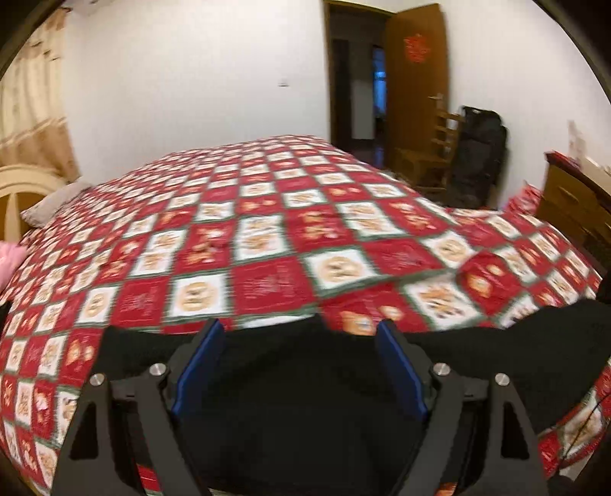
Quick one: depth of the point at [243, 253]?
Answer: Approx. 0.346 m
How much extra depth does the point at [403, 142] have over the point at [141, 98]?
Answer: Approx. 0.764 m
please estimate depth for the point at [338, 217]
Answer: Approx. 0.405 m
